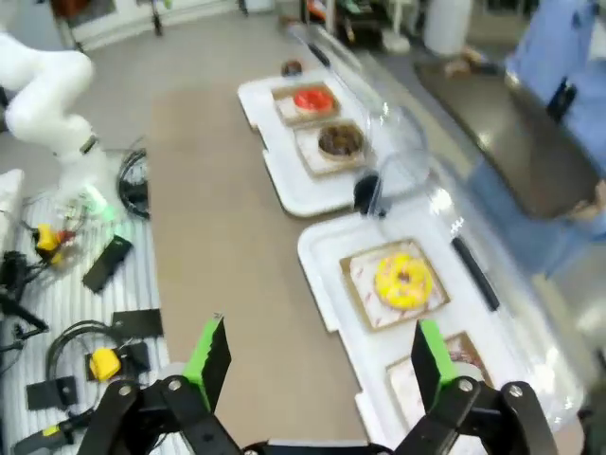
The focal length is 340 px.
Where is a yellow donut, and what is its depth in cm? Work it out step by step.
Pixel: (402, 277)
Edge pixels: (377, 271), (430, 292)
Apparent size = √((430 − 377)² + (292 − 271)²) = 57 px
Real size ≈ 9.1 cm
Depth = focal length × real size / apparent size = 340 × 9.1 / 57 = 54.3 cm
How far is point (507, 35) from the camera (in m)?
3.609
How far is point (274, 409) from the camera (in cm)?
43.6
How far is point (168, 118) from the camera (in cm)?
80.7
